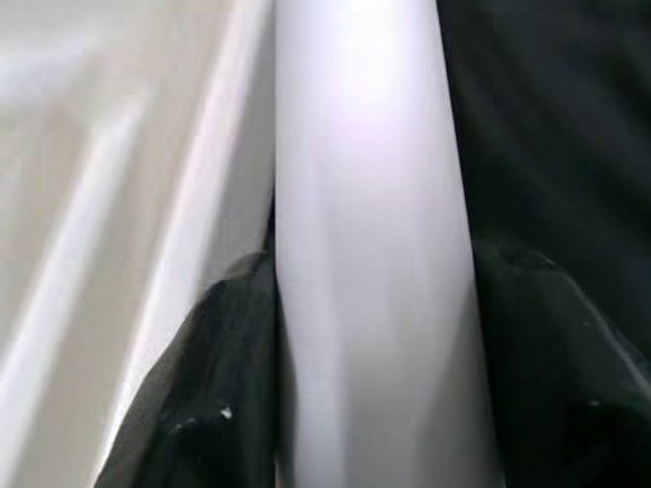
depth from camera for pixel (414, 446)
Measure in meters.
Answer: 0.068
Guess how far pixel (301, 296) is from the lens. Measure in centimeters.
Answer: 7.8
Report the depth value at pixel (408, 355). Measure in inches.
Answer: 2.8
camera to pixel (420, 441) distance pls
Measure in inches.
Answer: 2.7
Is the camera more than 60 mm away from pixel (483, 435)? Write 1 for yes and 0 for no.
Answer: 1
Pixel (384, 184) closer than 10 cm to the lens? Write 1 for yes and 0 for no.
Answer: 1
